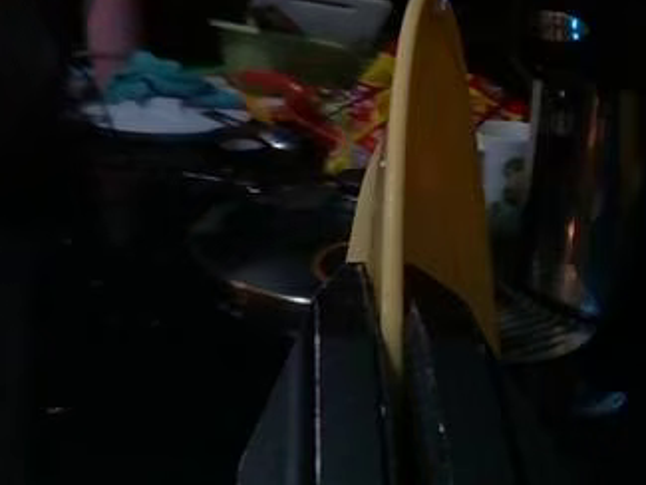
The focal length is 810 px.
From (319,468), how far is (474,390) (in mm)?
18

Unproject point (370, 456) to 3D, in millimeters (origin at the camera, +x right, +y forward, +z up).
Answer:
(4, 75, -19)

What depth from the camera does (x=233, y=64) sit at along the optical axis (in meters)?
1.039

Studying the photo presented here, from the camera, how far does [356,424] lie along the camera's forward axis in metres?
0.078

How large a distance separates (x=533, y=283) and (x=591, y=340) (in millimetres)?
47

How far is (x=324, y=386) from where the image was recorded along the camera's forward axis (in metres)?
0.082

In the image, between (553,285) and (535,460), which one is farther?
(553,285)

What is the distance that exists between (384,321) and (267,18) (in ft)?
3.270

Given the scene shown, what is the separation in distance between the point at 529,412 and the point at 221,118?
0.859 meters

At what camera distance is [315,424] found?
0.078 m

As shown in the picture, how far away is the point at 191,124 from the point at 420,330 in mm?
830

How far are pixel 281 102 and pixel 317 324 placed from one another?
86.4cm

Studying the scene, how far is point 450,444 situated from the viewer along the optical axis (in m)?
0.075

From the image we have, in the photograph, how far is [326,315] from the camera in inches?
3.63

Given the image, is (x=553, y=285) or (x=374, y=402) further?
(x=553, y=285)

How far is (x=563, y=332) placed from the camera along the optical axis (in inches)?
19.43

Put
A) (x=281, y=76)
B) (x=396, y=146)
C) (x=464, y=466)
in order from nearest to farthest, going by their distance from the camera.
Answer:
(x=464, y=466)
(x=396, y=146)
(x=281, y=76)

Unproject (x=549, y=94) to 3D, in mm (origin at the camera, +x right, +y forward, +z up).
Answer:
(131, 465, 86)

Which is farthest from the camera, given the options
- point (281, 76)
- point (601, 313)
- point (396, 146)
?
point (281, 76)

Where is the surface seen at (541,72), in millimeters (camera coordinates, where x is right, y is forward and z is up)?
(125, 456, 97)

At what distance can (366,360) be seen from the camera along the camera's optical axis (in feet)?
0.279

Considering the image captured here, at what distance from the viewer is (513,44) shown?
470 mm

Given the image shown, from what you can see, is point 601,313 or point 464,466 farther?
point 601,313
